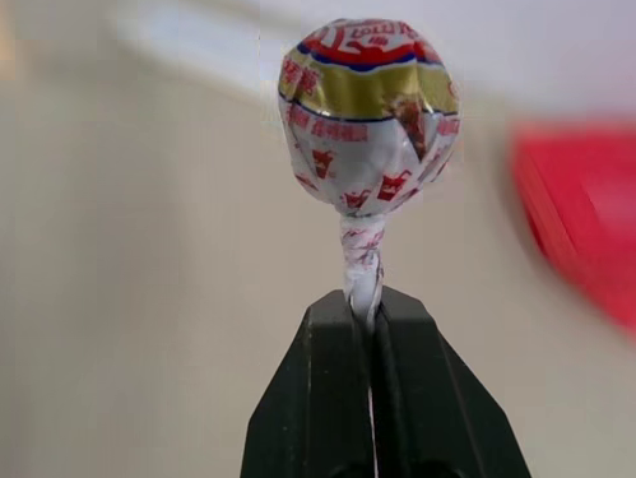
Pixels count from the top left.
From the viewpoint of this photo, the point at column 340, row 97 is 7 cm away.
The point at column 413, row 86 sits 7 cm from the camera.
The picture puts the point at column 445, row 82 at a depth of 8 cm.
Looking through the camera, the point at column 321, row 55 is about 8 cm away.
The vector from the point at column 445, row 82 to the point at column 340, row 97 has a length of 2 cm.
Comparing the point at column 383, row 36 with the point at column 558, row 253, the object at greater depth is the point at column 558, row 253.
